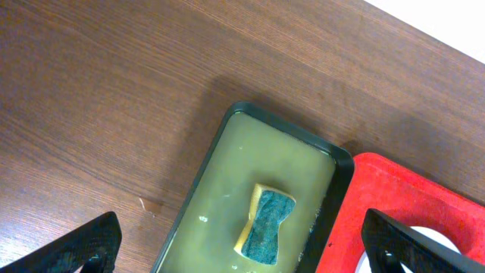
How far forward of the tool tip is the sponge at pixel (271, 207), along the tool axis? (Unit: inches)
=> 6.9 in
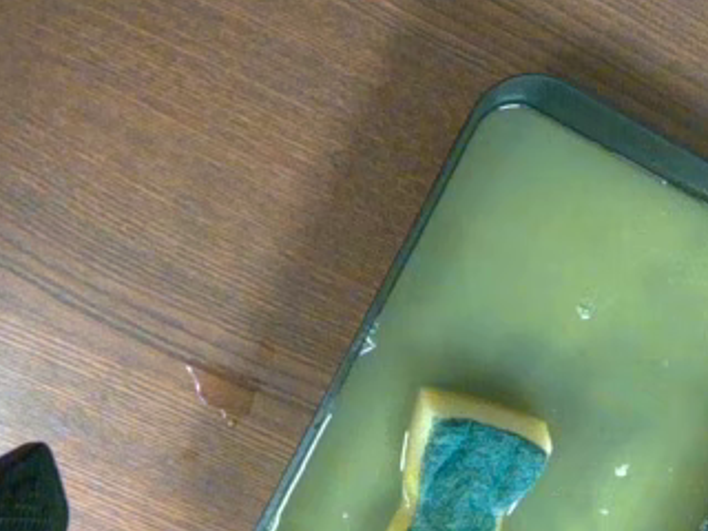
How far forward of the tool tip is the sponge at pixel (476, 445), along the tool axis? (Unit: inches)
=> 5.7 in
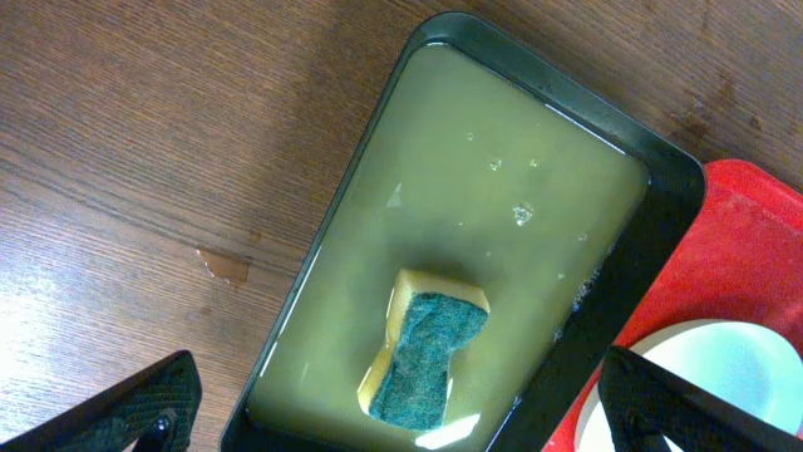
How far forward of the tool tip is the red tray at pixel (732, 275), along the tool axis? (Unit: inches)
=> 7.0 in
